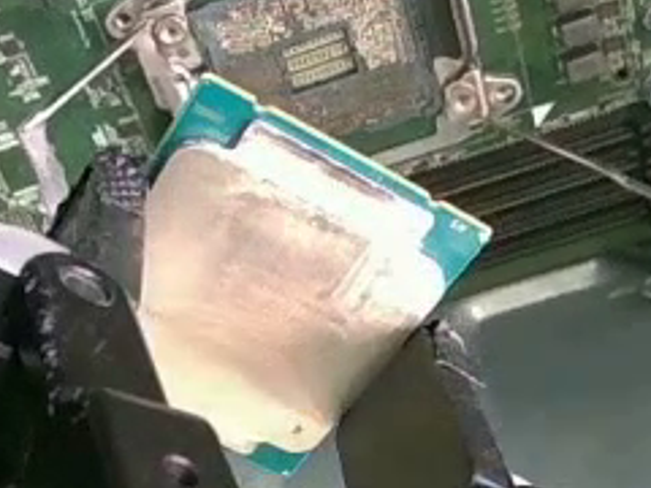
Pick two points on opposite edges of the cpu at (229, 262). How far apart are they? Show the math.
Actual size ≈ 4.0 cm
Edges: (143, 213), (390, 355)
Size in the image = √((390 - 143)² + (355 - 213)²) = 285 px
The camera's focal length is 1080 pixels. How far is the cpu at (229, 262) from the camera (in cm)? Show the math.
Depth = focal length · actual size / size in the image = 1080 · 4.0 / 285 = 15.2 cm
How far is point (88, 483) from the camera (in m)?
0.09
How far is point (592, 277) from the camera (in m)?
0.33
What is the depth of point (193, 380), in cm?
15.5
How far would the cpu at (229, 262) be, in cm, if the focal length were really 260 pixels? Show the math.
Depth = focal length · actual size / size in the image = 260 · 4.0 / 285 = 3.6 cm
